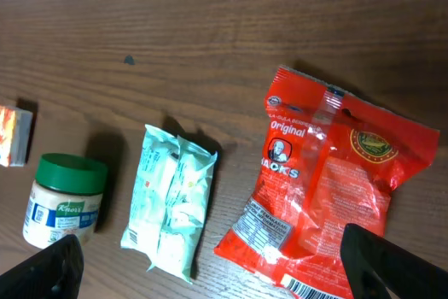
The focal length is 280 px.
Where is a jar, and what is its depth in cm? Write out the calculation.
Pixel: (66, 196)
Opposite edges: (30, 195), (98, 211)
Apparent size = sqrt((98 - 30)^2 + (211 - 195)^2) = 70 px
Real size: about 6.4 cm
Depth = focal length * real size / apparent size = 280 * 6.4 / 70 = 25.6 cm
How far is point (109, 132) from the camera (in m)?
0.310
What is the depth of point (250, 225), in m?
0.203
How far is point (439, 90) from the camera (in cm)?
18.3
